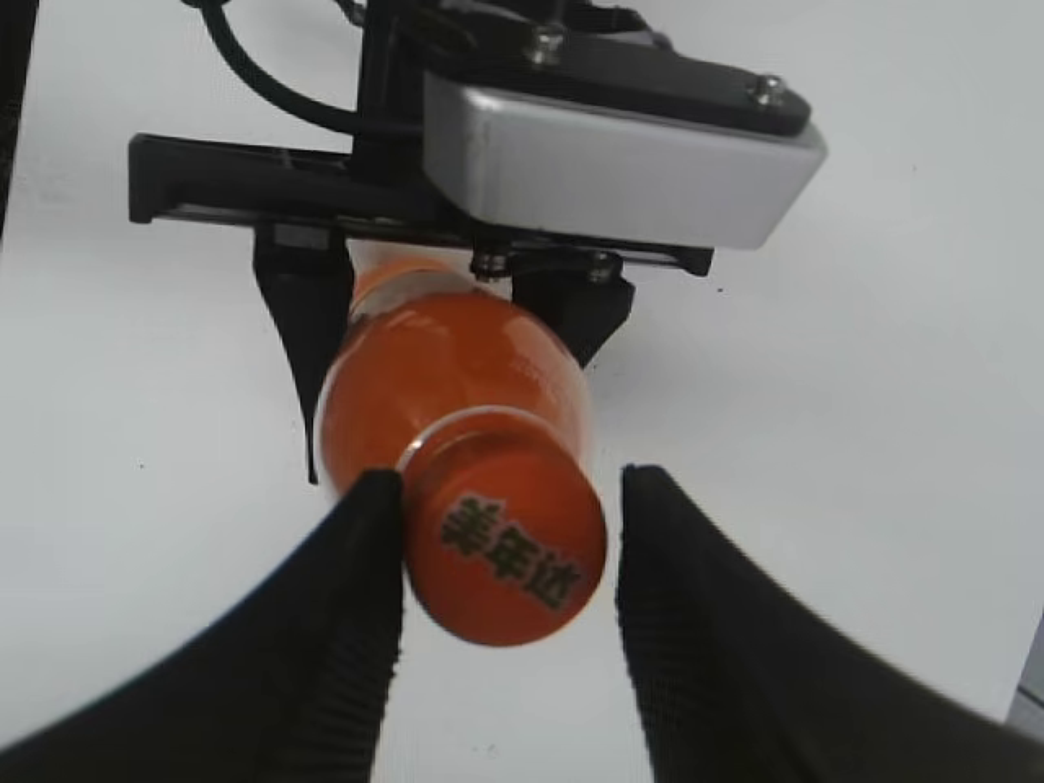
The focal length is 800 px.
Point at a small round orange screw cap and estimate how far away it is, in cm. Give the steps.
Location: (506, 526)
Edge pixels: (506, 433), (506, 645)
Apparent span = 645 - 433 = 212 px
Physical span ≈ 2.9 cm
Depth = focal length × physical span / apparent span = 800 × 2.9 / 212 = 10.9 cm
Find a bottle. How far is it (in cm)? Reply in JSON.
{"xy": [451, 390], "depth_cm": 14.1}
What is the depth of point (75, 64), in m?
0.29
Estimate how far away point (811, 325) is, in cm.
38.8
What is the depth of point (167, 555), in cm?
33.1
